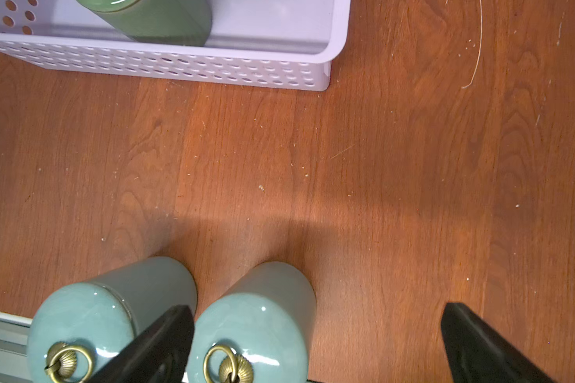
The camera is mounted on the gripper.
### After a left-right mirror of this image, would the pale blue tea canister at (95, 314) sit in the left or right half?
right

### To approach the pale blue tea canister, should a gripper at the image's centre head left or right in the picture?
left

